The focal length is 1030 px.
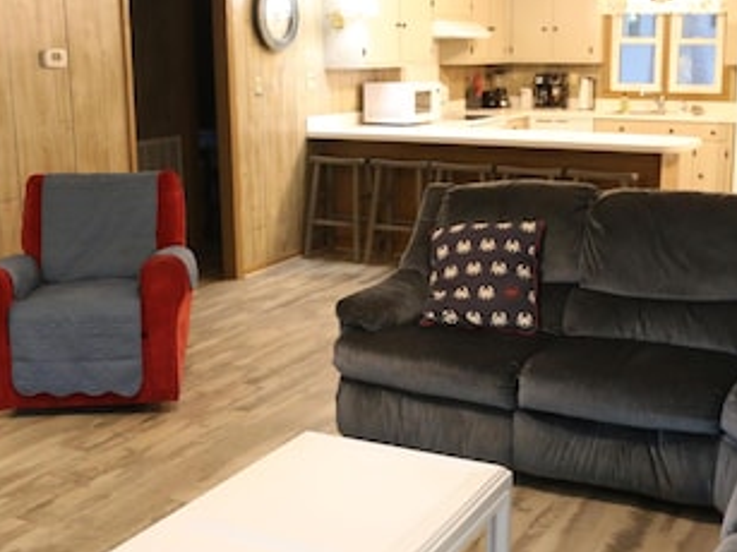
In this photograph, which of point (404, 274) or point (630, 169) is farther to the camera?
point (630, 169)

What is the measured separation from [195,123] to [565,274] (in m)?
4.48

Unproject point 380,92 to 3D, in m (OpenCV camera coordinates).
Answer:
(0.09, -1.35, 7.61)

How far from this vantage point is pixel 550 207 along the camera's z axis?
13.0 feet

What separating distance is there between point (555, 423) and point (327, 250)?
4.35 meters

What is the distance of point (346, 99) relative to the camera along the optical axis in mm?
7745

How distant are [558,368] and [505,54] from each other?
7.02 m

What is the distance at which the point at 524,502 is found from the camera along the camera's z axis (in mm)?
3400

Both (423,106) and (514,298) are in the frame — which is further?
(423,106)

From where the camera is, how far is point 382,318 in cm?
379

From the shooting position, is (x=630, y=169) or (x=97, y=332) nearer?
(x=97, y=332)

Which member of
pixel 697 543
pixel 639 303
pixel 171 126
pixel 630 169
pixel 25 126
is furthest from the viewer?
pixel 171 126

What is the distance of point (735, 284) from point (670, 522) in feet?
2.92

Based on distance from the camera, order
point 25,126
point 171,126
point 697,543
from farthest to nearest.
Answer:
point 171,126 → point 25,126 → point 697,543

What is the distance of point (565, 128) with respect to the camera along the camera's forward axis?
948cm

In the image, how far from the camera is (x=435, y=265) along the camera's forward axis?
3985mm

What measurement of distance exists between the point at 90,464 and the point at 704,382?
7.14 feet

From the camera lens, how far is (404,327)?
3.84m

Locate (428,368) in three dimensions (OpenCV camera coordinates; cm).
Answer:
(21, 32, 355)

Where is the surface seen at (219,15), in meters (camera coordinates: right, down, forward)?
(-0.92, -1.62, 6.46)

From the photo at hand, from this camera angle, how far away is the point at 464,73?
948 cm

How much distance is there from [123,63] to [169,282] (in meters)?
2.00

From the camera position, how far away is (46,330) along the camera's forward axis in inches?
163
